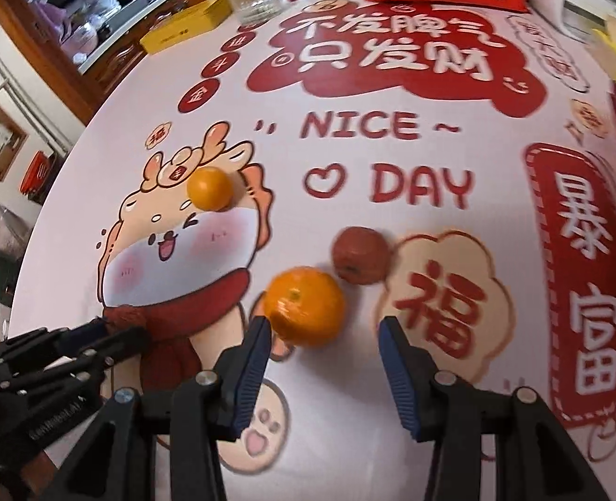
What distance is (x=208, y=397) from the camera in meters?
0.072

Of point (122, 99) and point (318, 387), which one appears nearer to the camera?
point (318, 387)

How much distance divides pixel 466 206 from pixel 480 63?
0.619 ft

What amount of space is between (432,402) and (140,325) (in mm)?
174

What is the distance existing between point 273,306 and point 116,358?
0.348 ft

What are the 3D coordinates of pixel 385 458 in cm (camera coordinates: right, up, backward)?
(3.8, -10.8, -11.6)

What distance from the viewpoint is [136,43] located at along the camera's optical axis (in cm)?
98.4

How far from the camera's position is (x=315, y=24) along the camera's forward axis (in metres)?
0.300

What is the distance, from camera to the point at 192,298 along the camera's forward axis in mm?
178

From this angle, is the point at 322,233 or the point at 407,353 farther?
the point at 322,233

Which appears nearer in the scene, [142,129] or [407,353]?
[407,353]

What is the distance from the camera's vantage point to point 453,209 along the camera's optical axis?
6.25 inches

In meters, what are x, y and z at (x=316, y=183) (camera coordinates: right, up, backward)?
(0.005, 0.045, -0.189)

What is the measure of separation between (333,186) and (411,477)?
183 millimetres

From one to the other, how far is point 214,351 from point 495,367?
0.529 feet

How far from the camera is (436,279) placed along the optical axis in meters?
0.146

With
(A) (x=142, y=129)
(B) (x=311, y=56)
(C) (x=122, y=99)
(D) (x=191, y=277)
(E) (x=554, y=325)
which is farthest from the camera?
(C) (x=122, y=99)

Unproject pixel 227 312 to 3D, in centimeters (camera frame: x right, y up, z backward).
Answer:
(-5.0, -3.8, -16.8)

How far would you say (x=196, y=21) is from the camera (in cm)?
37.2

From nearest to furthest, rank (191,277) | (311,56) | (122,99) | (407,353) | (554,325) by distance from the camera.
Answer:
1. (407,353)
2. (554,325)
3. (191,277)
4. (311,56)
5. (122,99)

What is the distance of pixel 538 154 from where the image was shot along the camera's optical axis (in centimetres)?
15.7

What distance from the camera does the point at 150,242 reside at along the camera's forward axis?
8.17 inches

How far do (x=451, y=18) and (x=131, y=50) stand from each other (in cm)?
148.0
